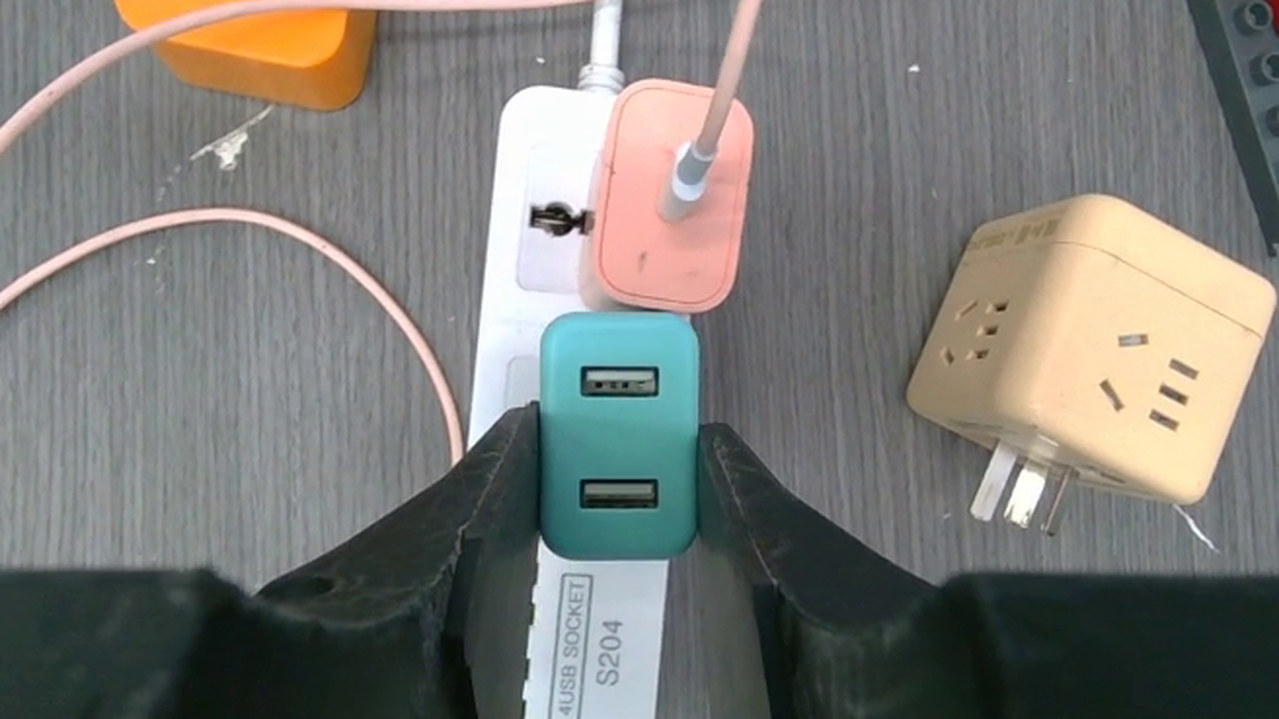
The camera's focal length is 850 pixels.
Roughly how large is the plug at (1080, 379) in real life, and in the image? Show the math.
True span ~ 8.2 cm
Edges: (1022, 525), (1146, 215)
Span in the image = sqrt((1146 - 1022)**2 + (525 - 215)**2) = 334 px
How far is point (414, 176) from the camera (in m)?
0.220
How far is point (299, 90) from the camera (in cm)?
20.3
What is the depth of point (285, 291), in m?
0.214
